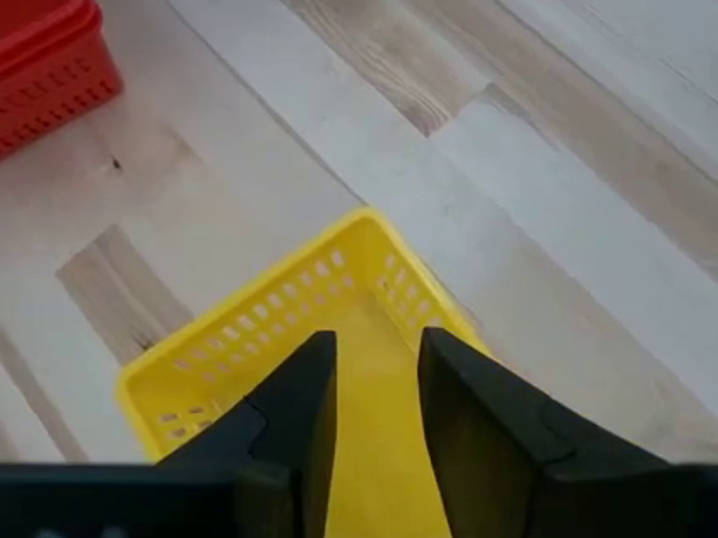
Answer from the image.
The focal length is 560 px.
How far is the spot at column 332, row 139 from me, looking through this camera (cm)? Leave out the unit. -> 27
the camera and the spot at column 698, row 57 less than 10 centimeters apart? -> No
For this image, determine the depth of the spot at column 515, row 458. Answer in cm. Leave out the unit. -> 7
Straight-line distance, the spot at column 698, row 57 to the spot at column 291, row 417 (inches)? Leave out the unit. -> 11
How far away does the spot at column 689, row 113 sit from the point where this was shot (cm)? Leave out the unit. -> 27
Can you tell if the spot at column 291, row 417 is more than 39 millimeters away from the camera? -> Yes
